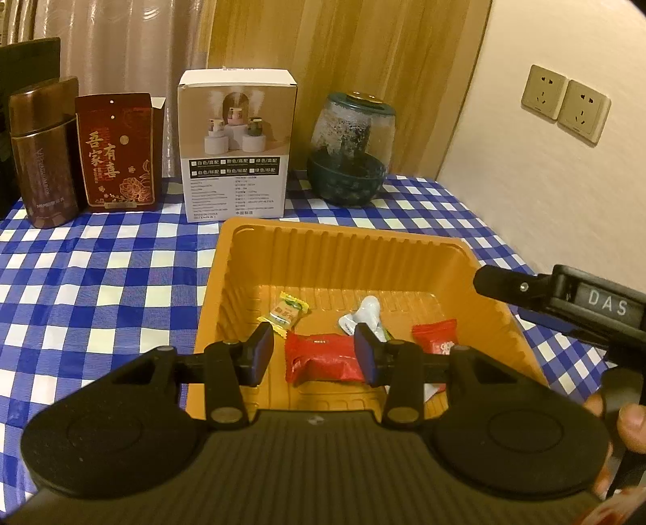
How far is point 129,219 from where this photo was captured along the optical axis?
1.155ft

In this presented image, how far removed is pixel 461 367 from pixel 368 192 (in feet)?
1.30

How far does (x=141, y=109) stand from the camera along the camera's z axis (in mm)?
283

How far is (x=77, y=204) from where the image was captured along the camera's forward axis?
1.067 ft

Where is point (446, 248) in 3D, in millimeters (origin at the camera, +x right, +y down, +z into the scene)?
(151, -7, 323)

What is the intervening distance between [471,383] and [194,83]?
0.34 meters

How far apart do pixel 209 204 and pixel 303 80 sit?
248 mm

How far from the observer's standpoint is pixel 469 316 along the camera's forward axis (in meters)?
0.29

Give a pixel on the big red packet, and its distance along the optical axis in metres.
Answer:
(323, 358), 0.227 metres

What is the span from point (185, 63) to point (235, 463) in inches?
52.64

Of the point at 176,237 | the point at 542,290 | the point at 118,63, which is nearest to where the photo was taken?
the point at 542,290

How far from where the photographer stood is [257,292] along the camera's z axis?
30.4cm

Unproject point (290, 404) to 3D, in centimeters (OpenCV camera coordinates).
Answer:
(-1.9, 11.8, 21.9)

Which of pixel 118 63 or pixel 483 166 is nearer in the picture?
pixel 483 166

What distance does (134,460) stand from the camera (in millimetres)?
40

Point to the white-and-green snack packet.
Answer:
[365,319]

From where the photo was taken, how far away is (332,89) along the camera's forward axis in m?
0.45

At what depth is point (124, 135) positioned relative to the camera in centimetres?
29.5
